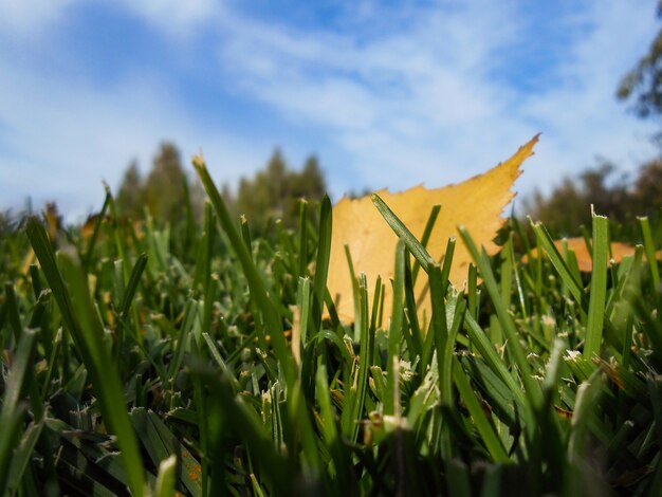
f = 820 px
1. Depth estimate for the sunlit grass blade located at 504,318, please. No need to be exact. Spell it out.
Fourteen centimetres.
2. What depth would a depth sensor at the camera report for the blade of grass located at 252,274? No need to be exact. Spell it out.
Fourteen centimetres.
